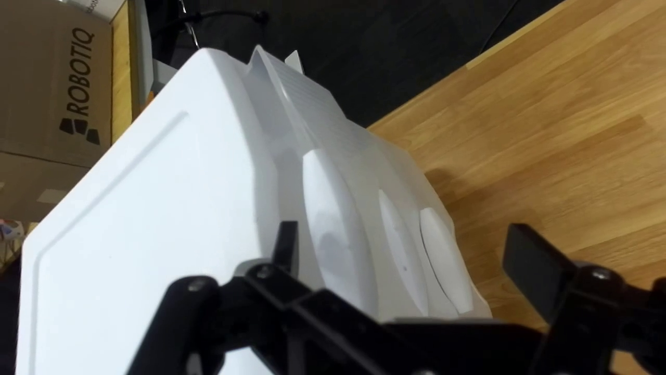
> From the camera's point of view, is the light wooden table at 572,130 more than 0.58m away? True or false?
false
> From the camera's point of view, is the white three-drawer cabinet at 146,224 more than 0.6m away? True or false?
false
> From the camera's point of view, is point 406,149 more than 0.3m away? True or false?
true
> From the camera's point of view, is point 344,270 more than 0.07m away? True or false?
true
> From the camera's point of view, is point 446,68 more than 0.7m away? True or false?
true
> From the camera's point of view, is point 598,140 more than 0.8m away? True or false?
false
